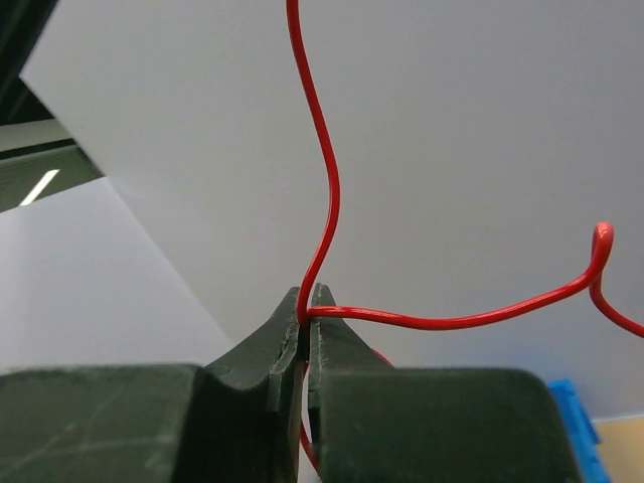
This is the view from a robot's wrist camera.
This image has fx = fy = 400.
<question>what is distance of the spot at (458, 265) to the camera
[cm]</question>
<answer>70.0cm</answer>
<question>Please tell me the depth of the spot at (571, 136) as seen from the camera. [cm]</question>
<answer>54.5cm</answer>
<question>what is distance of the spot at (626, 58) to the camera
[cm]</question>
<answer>48.4cm</answer>
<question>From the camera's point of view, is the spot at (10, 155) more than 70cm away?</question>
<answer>Yes</answer>
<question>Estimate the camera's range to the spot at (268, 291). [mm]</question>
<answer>836mm</answer>
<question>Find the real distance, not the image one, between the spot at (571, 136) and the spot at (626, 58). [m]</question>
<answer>0.104m</answer>
